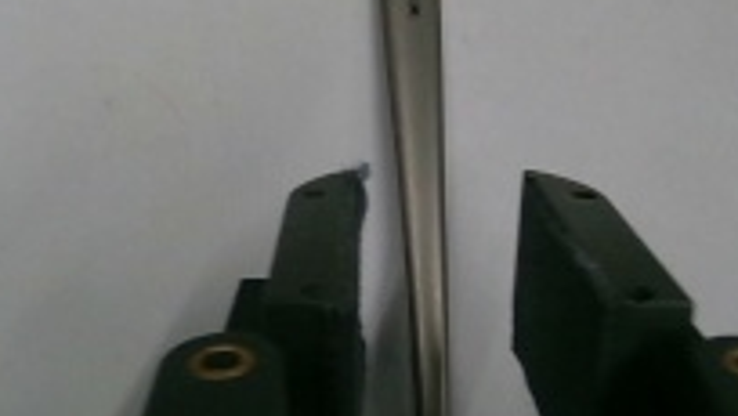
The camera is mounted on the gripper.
Relative to the camera, the metal utensil handle at (x=414, y=117) sits at a depth of 14.0 centimeters.
Relative to the camera, the point at (x=16, y=168) sits at a depth of 13.1 centimeters.
Relative to the camera, the point at (x=283, y=291) sits at a depth of 7.6 centimeters.
Relative to the camera, the point at (x=602, y=182) sits at a depth of 14.2 centimeters.
Relative to the camera, the point at (x=421, y=338) sits at a depth of 12.3 centimeters.
Relative to the camera, the point at (x=660, y=244) sits at a depth of 13.7 centimeters.
